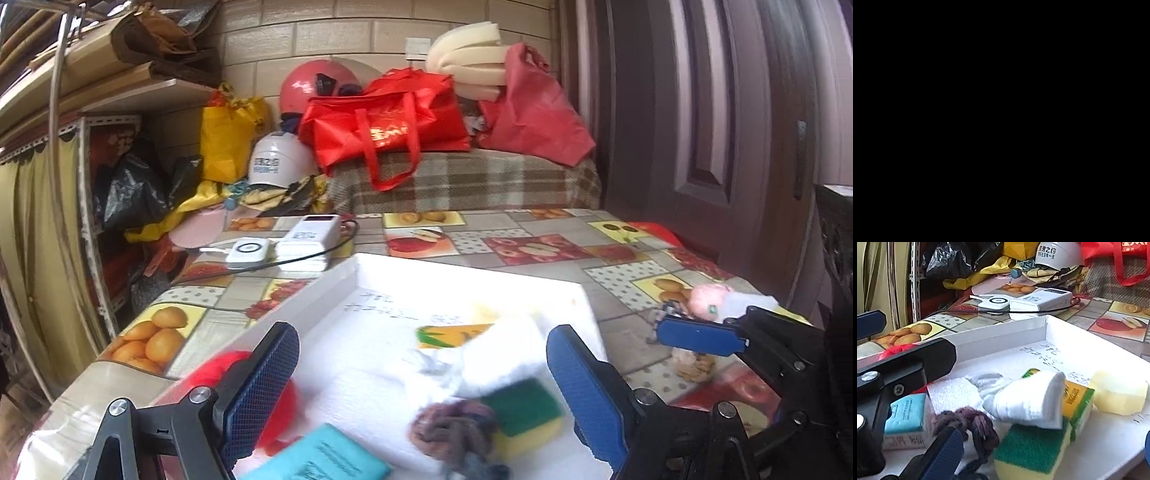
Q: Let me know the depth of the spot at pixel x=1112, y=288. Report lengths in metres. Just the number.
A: 0.700
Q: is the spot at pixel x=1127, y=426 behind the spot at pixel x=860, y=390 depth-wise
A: Yes.
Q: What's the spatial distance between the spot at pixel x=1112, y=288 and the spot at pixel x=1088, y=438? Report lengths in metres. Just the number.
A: 0.632
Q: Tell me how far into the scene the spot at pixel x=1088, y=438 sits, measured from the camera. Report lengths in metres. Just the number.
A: 0.205
